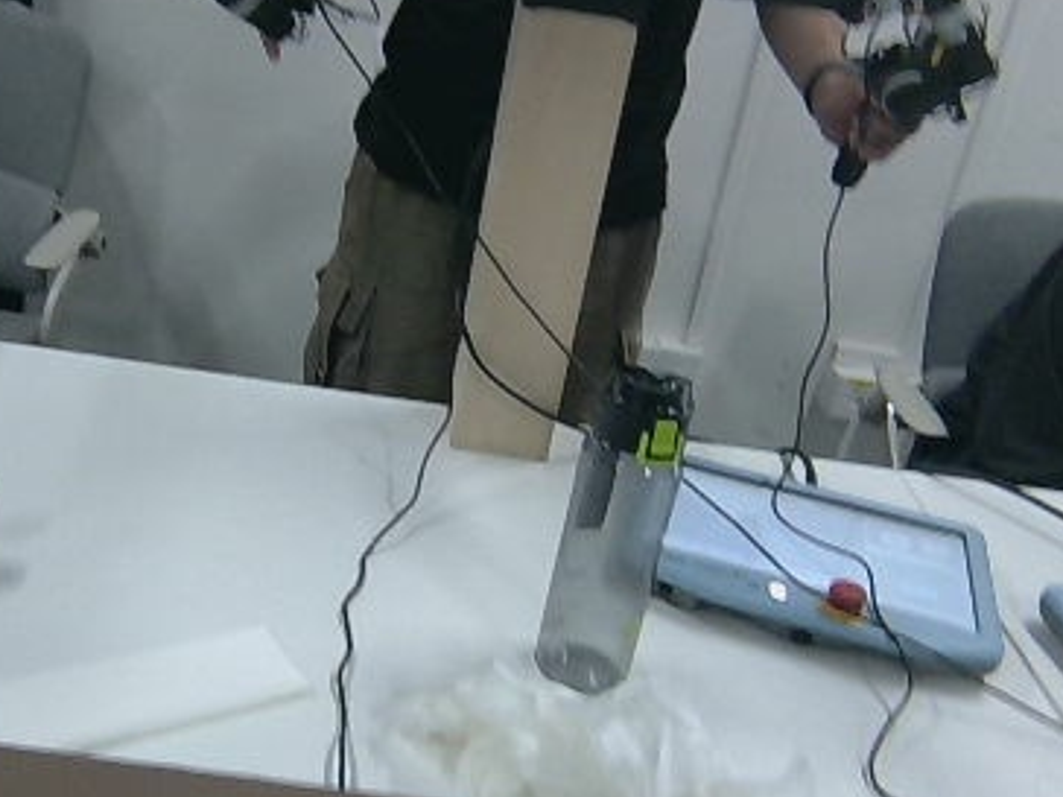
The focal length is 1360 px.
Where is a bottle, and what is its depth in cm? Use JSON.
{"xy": [620, 506], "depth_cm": 88.8}
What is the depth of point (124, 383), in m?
1.291
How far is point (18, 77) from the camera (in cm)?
209.6
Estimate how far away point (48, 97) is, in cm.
210.4
